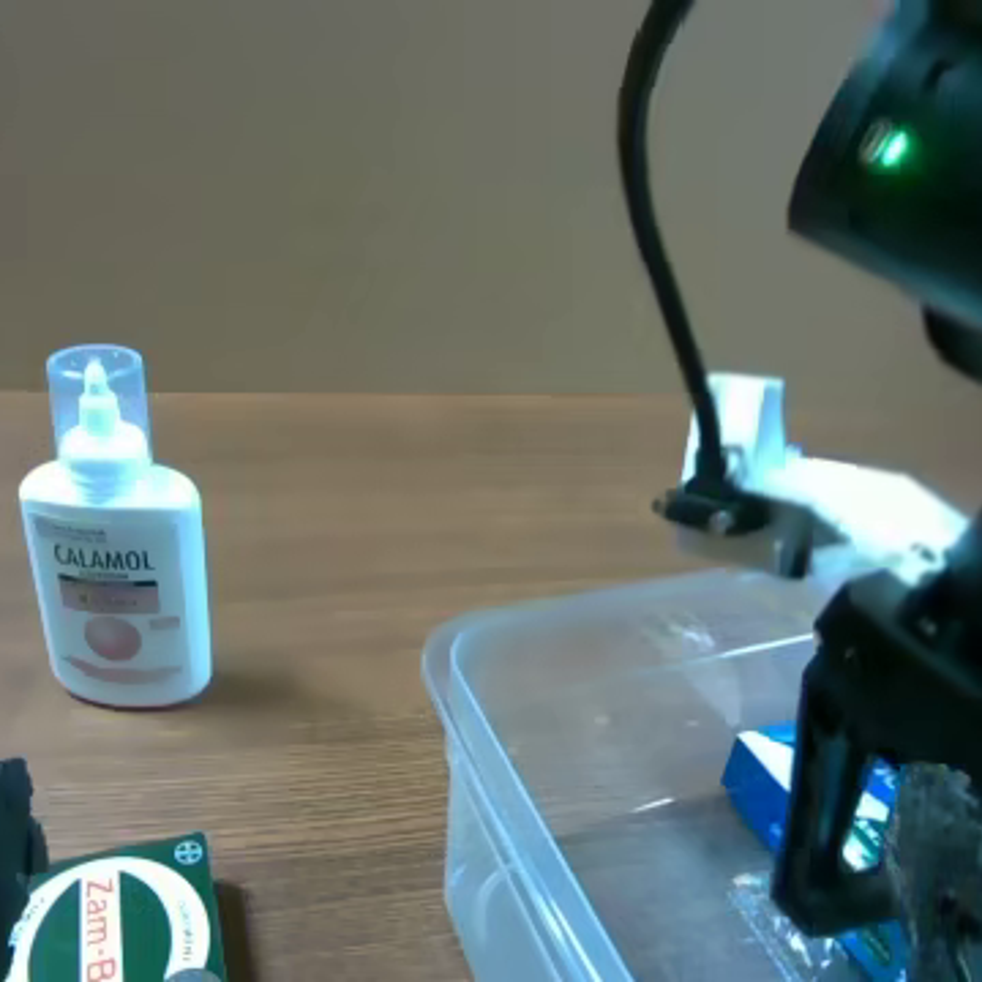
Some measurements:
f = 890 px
<question>Find the real distance, not the image one, between the white Calamol bottle at pixel x=115, y=568 and the green Zam-Buk box at pixel x=124, y=926.</question>
<answer>0.118 m</answer>
<question>Width of the white Calamol bottle please.</question>
<answer>0.061 m</answer>
<question>What's farther from the viewpoint: the white Calamol bottle or the green Zam-Buk box?</question>
<answer>the white Calamol bottle</answer>
